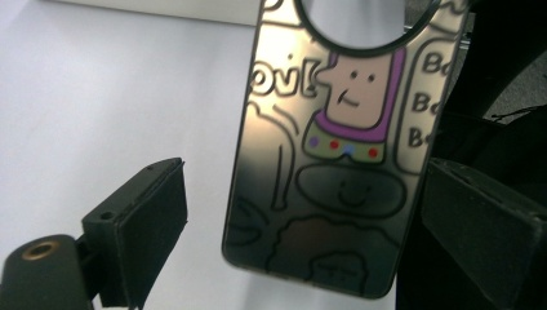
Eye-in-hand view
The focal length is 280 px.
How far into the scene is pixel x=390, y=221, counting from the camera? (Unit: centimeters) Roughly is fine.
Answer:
Approximately 11 centimeters
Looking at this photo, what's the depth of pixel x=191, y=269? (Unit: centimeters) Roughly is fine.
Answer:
Approximately 17 centimeters
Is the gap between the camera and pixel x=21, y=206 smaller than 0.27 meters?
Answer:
Yes
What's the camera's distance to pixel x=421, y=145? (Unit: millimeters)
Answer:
Approximately 109 millimeters
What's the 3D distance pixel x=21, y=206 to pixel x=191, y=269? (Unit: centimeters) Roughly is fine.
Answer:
Approximately 13 centimeters
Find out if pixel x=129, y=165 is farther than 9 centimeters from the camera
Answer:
Yes
